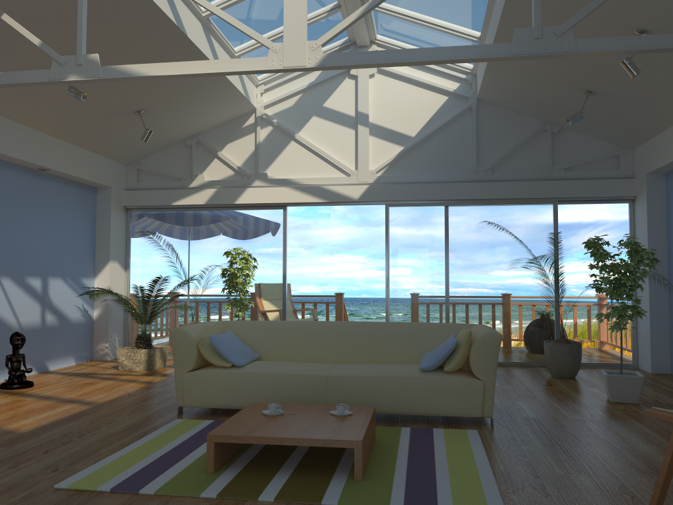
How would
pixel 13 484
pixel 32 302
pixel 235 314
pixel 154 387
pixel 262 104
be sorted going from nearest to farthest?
pixel 13 484 < pixel 154 387 < pixel 32 302 < pixel 235 314 < pixel 262 104

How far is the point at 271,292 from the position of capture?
750 centimetres

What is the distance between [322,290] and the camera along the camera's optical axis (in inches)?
546

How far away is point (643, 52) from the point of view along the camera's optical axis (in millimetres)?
3148

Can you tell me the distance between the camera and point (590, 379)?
5999 mm

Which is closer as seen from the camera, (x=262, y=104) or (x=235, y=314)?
(x=235, y=314)

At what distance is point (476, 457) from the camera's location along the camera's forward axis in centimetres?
324

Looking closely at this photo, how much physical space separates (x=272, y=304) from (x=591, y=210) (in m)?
4.08

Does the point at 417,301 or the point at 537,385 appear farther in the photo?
the point at 417,301

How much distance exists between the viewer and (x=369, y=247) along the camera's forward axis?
13.9 m

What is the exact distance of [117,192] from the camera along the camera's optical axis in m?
7.61

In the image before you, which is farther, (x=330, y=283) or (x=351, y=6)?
(x=330, y=283)

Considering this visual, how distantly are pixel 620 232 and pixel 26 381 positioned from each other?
21.7 feet

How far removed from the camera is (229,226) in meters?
7.63

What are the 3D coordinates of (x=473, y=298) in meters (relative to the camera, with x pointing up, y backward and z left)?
(-0.56, -7.07, -1.66)

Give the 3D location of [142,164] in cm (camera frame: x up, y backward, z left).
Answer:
(118, -783, 261)

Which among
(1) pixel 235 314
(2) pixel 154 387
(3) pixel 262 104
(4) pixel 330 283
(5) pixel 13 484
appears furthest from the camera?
(4) pixel 330 283

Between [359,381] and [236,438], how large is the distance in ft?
4.34

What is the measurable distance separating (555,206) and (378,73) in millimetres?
2740

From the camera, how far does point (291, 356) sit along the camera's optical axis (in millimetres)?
4819

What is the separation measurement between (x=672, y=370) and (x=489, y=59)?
4.78 m

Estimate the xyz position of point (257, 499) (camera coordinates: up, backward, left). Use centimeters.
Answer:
(-112, -264, 36)

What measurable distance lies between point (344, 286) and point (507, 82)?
26.9ft
